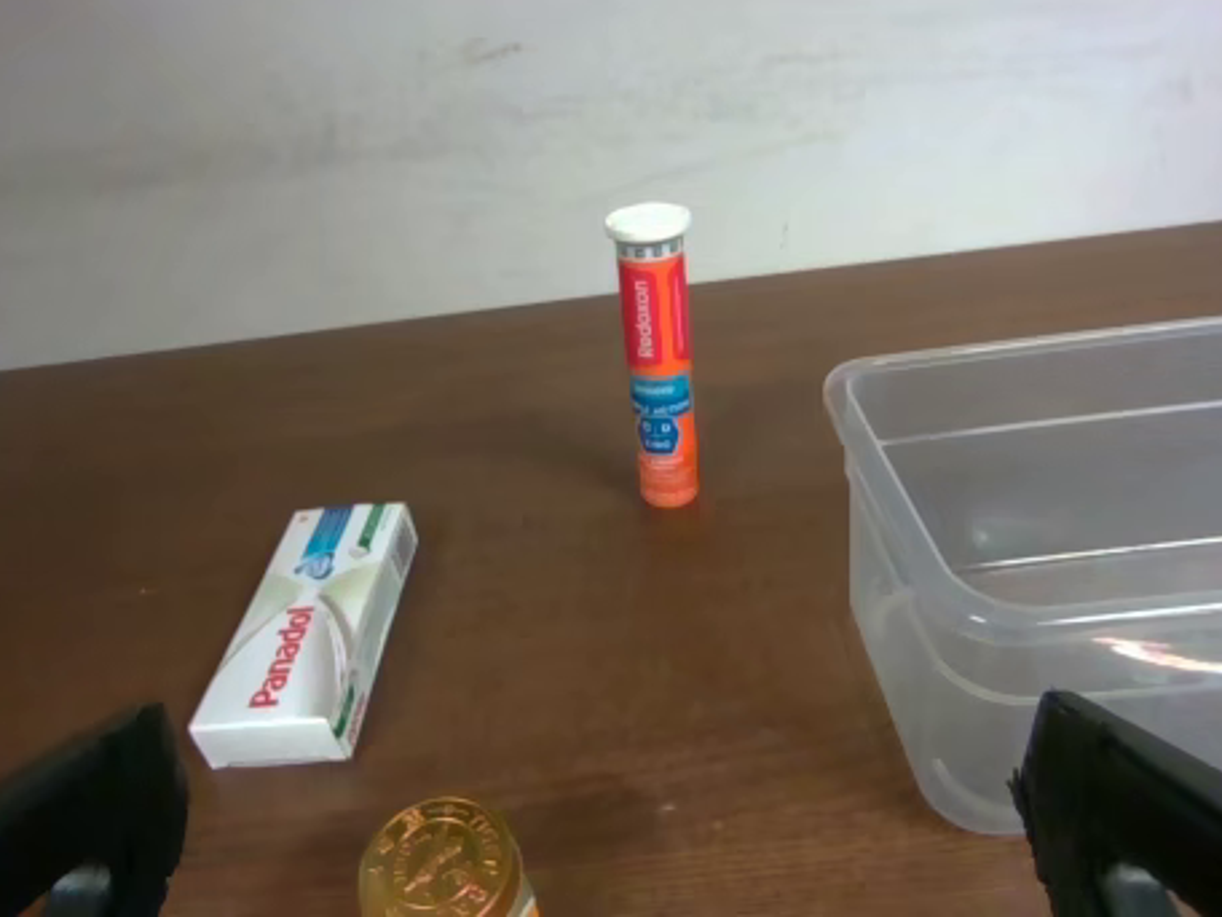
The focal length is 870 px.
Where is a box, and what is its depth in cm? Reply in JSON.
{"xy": [282, 703], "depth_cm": 29.5}
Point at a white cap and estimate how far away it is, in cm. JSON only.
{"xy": [652, 221], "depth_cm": 34.1}
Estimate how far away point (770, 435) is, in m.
0.450
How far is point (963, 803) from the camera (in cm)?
25.6
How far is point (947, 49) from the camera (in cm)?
55.2
